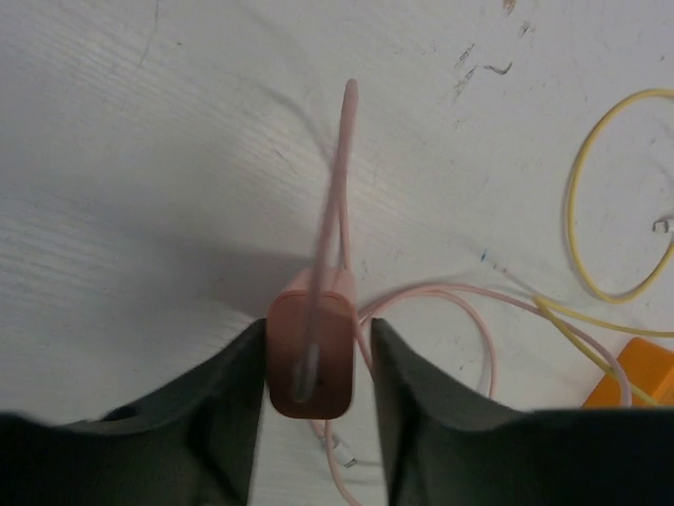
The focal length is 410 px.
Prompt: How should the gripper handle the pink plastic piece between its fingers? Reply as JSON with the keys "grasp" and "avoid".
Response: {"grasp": "hold the solid body by its two opposite sides", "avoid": "pulling on or snagging the thin cables around it"}

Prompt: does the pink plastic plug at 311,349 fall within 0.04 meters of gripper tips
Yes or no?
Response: Yes

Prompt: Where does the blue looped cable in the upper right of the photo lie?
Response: The looped cable in the upper right is yellow, not blue, and it lies on the pale surface.

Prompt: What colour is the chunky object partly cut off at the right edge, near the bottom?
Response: Bright orange

